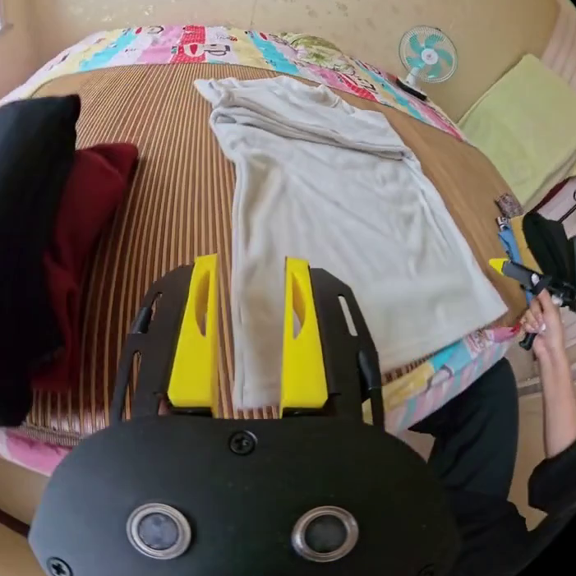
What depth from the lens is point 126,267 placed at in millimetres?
247

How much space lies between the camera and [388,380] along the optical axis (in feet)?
0.955

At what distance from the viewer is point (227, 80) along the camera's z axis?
494mm

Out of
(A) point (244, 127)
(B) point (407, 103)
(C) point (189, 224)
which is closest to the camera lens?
(C) point (189, 224)

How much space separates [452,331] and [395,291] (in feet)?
0.473

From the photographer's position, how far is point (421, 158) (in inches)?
27.07

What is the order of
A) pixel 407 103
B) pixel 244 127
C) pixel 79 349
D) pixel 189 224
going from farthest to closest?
pixel 407 103, pixel 244 127, pixel 189 224, pixel 79 349

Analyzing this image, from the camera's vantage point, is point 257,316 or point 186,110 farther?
point 186,110

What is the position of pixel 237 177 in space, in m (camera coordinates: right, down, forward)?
(-0.080, -0.179, 0.345)

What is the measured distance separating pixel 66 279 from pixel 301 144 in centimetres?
49.7

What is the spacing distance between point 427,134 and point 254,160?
102.5 cm

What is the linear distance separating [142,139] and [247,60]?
29.53 inches

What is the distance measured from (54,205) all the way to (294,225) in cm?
32.8

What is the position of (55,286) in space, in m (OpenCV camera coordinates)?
(-0.209, 0.005, 0.142)

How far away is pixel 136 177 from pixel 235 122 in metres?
0.252

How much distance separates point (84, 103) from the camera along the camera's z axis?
33.9cm

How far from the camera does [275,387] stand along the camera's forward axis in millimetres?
242

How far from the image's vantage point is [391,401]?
10.81 inches

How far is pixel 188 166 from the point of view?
0.339 metres

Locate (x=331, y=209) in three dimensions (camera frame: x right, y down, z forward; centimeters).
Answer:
(7.8, -13.3, 38.7)

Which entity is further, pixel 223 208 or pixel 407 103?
pixel 407 103

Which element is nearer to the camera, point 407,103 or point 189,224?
point 189,224

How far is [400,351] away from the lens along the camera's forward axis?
309mm
